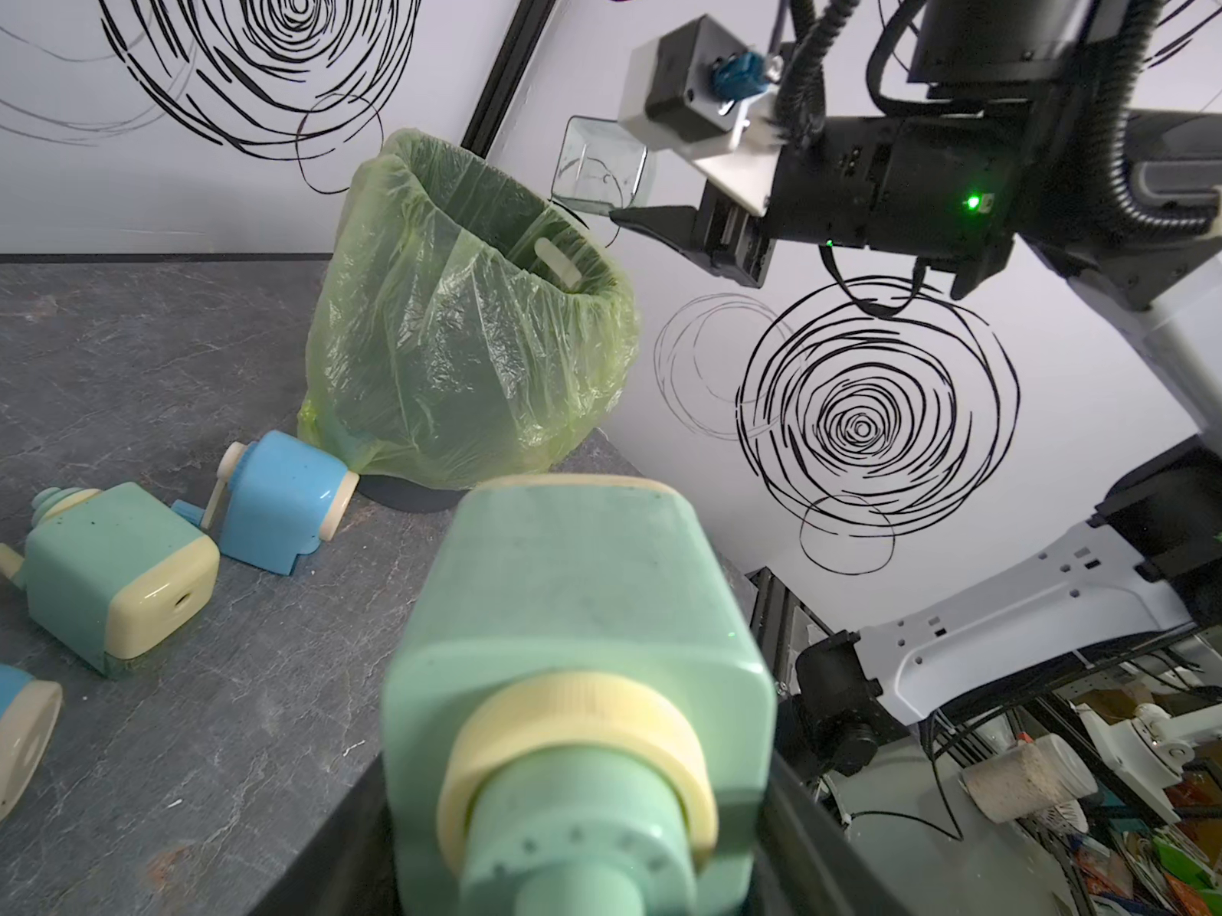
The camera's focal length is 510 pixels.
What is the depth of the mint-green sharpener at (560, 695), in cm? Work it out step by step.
Real span ≈ 5.3 cm
Endpoints: (382, 695), (774, 695)
Span in the image = 774 - 382 = 392 px
Distance = focal length · real span / span in the image = 510 · 5.3 / 392 = 6.9 cm
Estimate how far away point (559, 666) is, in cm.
6.8
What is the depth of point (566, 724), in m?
0.062
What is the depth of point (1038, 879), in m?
0.657
